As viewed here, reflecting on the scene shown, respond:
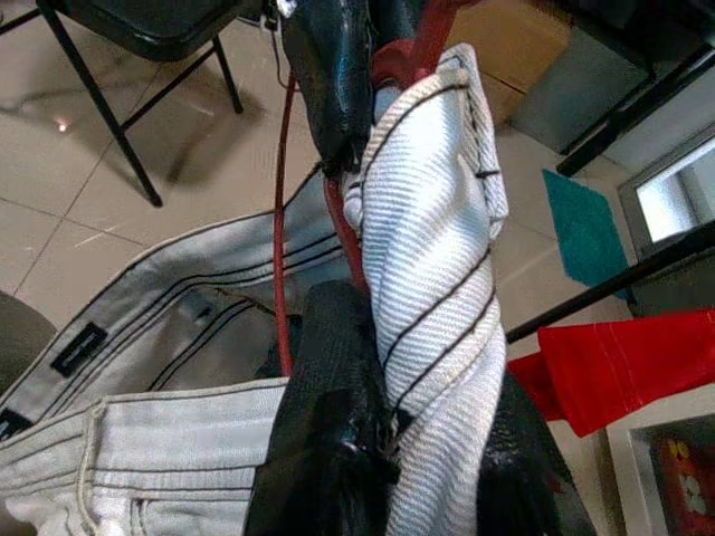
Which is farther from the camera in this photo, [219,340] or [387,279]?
[219,340]

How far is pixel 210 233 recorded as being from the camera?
189 mm

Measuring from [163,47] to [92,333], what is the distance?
2.287 ft

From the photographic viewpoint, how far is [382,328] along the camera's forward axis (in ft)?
0.20

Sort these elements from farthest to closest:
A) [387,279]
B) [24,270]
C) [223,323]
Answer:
[24,270]
[223,323]
[387,279]

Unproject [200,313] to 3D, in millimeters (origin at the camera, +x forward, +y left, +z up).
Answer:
(242, 85, -27)

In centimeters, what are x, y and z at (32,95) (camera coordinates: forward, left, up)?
(104.2, 75.8, 39.0)

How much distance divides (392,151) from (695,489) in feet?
4.20

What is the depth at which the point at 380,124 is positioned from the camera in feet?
0.20

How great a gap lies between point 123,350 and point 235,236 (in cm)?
13.0

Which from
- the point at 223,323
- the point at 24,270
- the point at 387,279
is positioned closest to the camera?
the point at 387,279

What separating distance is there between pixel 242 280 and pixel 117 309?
8.9 centimetres

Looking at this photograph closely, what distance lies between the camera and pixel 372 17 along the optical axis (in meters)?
0.08

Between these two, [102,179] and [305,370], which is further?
[102,179]

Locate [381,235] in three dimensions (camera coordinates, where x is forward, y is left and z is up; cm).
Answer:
(6.1, -0.3, 0.4)

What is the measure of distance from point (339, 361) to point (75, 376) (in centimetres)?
27.6

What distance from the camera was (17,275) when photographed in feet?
2.79

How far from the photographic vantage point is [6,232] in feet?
2.88

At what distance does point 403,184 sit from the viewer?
0.195 feet

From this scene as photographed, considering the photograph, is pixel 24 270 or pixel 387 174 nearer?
pixel 387 174

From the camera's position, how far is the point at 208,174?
110.6cm

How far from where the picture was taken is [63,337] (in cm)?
26.2
